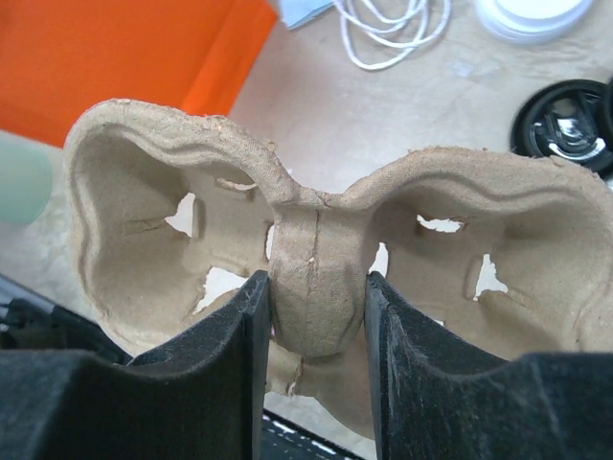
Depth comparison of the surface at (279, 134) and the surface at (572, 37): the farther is the surface at (279, 134).
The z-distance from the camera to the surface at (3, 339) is 18.0in.
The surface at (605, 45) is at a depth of 12.6in.
